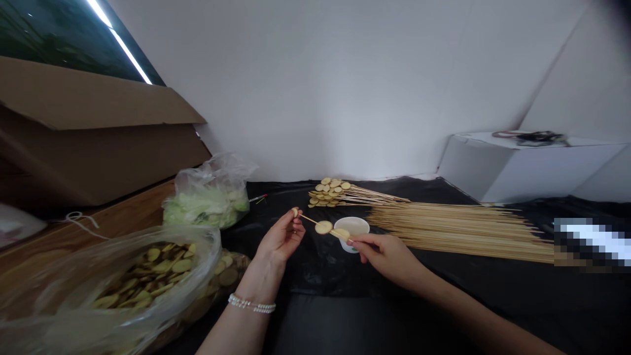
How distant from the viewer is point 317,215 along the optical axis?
474 mm

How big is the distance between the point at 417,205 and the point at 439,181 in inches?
9.72

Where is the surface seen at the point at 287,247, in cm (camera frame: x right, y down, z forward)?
(-6.1, 16.1, 27.7)

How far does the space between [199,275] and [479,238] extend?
52.7cm

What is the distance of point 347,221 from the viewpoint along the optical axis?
348mm

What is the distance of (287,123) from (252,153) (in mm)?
236

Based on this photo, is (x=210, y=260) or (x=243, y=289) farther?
(x=210, y=260)

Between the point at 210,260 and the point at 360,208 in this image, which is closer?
the point at 210,260

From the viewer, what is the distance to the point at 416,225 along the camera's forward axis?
0.379m

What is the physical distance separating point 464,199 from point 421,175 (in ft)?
0.625

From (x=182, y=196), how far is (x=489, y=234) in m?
0.705

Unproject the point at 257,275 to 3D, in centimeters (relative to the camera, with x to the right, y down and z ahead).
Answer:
(-9.6, 19.2, 23.3)

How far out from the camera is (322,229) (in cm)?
29.9

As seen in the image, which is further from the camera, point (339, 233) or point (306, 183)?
point (306, 183)

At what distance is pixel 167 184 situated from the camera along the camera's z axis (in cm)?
44.1

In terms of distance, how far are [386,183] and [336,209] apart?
27.4 centimetres

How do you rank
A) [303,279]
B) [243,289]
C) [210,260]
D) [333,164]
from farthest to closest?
[333,164] > [303,279] > [210,260] > [243,289]

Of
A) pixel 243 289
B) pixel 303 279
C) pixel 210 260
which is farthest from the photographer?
pixel 303 279

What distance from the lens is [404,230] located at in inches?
14.85

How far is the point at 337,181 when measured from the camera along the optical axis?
559mm

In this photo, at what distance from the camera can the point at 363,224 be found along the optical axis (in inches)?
13.09

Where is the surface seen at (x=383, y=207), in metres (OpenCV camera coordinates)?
(0.193, 0.112, 0.474)

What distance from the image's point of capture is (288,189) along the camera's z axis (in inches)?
27.40
